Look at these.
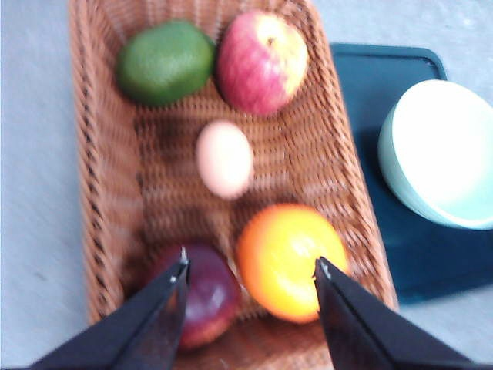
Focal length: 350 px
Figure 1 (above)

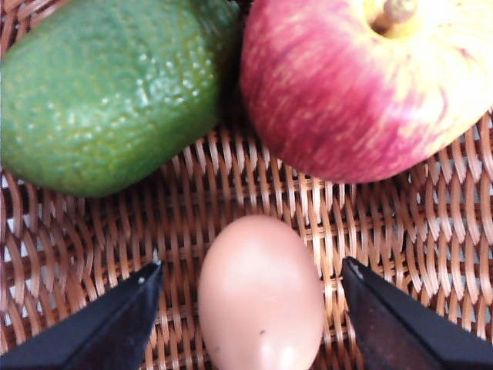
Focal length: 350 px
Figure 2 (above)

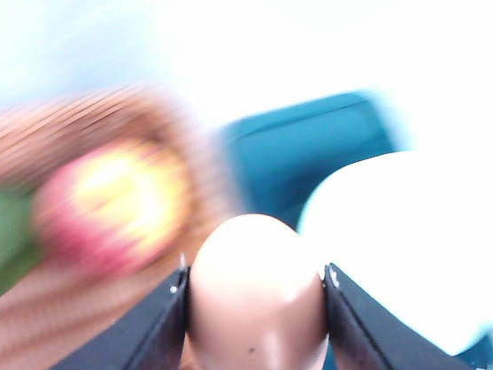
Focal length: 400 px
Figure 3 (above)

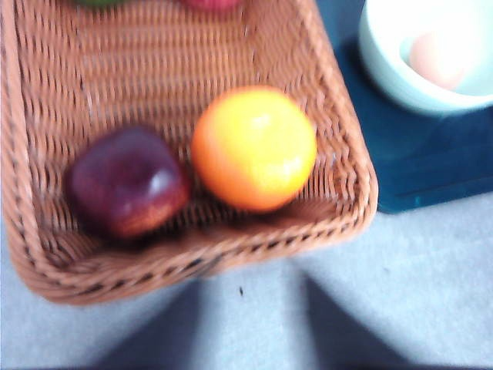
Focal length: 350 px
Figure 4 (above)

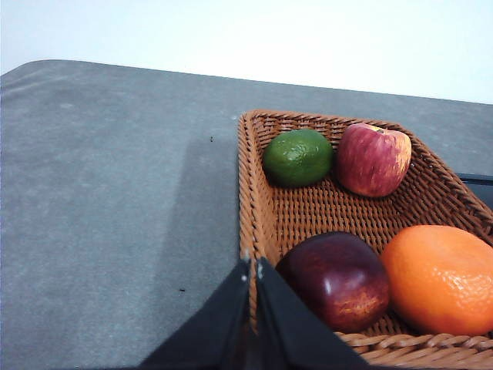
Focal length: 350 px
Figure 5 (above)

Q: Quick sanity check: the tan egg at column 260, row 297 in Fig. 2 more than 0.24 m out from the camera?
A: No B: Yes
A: A
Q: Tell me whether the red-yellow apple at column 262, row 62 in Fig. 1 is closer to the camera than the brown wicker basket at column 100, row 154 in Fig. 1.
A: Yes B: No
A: B
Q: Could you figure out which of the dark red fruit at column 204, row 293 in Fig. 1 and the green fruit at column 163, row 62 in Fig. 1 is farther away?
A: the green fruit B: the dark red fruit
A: A
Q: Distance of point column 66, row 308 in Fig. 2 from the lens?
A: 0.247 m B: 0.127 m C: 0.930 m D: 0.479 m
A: B
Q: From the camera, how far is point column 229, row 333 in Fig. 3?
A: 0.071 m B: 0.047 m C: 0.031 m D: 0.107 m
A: D
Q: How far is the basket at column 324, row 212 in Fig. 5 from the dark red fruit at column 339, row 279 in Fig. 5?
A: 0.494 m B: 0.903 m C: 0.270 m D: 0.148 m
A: D
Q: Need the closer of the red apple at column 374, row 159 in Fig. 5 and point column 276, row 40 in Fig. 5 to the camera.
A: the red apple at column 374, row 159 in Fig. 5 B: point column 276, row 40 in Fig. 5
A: A
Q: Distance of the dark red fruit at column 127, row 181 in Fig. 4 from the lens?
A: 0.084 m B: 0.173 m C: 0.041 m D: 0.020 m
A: B
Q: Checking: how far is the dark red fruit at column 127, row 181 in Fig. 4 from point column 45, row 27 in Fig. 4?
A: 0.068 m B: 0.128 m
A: B
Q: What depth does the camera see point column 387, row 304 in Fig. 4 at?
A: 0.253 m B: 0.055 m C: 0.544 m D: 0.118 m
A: A
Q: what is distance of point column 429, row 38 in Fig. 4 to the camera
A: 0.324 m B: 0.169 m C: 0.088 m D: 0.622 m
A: A
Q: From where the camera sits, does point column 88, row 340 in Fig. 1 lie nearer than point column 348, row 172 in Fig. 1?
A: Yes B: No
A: A
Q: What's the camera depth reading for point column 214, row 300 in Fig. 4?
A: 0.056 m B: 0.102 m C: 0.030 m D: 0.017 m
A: B
